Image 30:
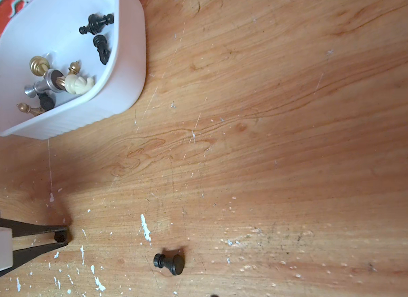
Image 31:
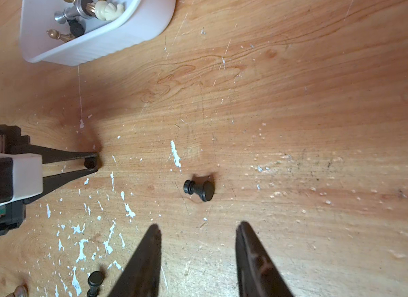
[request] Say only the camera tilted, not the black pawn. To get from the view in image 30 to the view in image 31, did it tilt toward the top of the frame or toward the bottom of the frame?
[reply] Toward the bottom of the frame
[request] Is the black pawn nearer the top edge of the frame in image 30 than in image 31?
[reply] No
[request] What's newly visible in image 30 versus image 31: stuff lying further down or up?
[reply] Up
